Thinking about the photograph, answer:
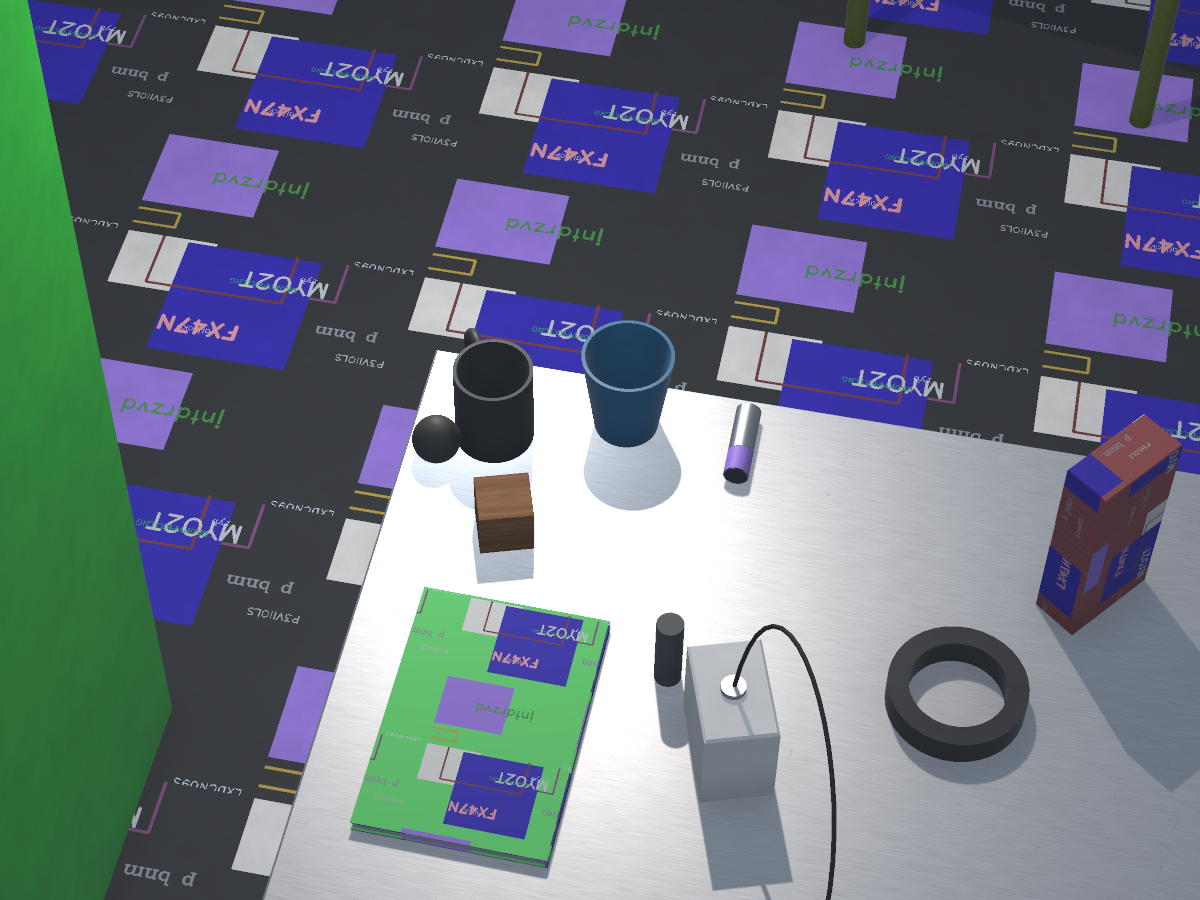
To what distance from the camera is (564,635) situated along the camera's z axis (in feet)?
6.951

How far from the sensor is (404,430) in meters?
3.119

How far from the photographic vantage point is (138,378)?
316.2cm

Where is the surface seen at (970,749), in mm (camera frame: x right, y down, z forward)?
(278, 225, 2050)

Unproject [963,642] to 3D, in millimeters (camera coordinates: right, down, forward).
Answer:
(280, 148, 2102)

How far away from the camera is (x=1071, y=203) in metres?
3.352

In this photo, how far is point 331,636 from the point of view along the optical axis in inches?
115.78

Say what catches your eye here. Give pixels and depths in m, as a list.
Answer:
- ball (436, 438): 2.206 m
- battery (742, 443): 2.226 m

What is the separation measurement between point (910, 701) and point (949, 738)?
0.042m

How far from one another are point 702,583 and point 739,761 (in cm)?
20.7

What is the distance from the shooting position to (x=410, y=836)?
201.4 cm

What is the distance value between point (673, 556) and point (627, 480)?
3.33 inches

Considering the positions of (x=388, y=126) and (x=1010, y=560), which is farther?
(x=388, y=126)

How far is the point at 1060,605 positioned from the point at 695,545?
0.292m

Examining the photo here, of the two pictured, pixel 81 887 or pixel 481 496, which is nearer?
pixel 481 496

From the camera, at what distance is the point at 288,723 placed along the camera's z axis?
2.871 metres

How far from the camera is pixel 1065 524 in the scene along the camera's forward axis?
81.09 inches
